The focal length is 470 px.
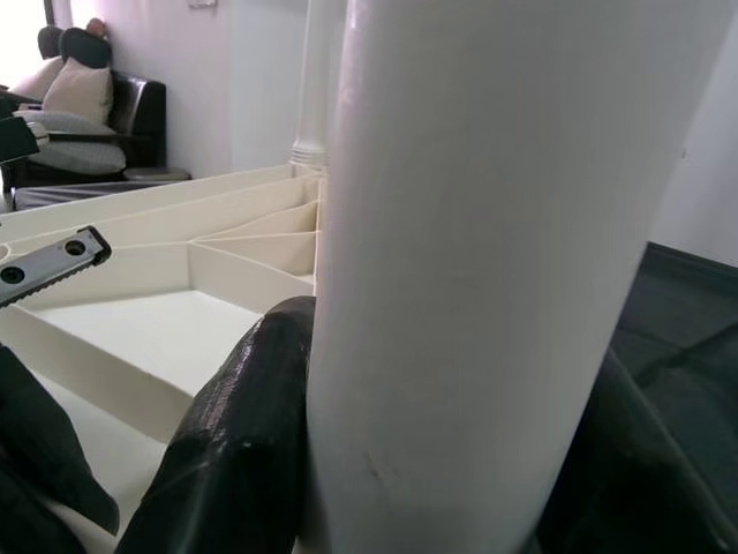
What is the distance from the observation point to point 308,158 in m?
0.61

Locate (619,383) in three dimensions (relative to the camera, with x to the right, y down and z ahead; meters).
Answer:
(0.033, 0.015, 0.059)

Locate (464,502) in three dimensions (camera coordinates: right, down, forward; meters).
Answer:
(0.012, 0.028, 0.055)

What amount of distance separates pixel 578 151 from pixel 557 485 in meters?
0.04

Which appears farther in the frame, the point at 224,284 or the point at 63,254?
the point at 224,284

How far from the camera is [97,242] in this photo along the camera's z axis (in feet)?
0.49

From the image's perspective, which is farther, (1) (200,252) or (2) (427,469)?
(1) (200,252)

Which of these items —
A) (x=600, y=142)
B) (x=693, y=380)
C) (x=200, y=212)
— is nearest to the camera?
(x=600, y=142)

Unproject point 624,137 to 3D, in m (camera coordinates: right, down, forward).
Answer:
(0.028, -0.014, 0.051)

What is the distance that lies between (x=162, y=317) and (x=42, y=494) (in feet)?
0.51

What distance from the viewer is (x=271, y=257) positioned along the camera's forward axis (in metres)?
0.35

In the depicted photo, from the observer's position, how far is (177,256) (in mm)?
308

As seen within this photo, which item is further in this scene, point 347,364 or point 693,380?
point 693,380

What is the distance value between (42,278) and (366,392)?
0.14 metres

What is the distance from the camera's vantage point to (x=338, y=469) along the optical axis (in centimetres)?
5.7

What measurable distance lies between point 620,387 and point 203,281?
0.28 meters

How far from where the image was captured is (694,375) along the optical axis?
286 millimetres

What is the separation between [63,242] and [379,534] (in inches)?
5.44

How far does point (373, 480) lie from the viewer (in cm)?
5.6

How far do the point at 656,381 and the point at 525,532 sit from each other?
26.1cm

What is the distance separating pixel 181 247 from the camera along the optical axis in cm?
30.8

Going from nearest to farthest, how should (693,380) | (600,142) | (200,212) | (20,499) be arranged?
(600,142) < (20,499) < (693,380) < (200,212)

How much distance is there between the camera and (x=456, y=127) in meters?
0.05
